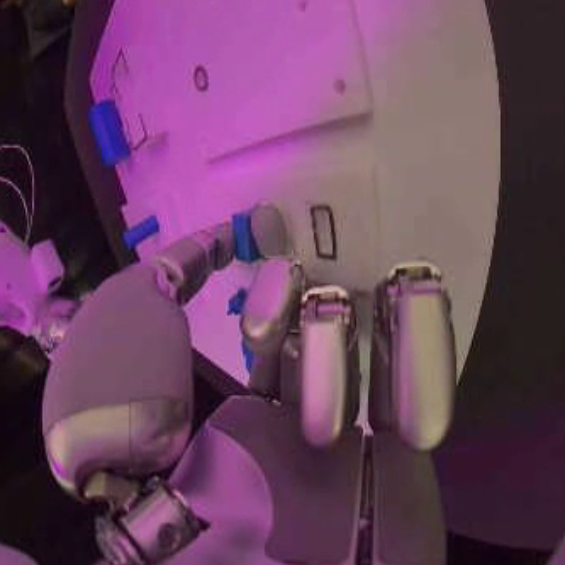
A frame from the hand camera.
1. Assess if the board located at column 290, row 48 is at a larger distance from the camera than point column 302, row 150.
no
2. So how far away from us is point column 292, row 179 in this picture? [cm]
11.0 cm, roughly.
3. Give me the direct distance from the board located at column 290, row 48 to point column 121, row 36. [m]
That's roughly 0.194 m.
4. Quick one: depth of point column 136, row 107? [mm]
Roughly 137 mm.
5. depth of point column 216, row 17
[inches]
Its depth is about 3.3 in.
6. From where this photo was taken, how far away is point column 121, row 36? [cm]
12.9 cm.
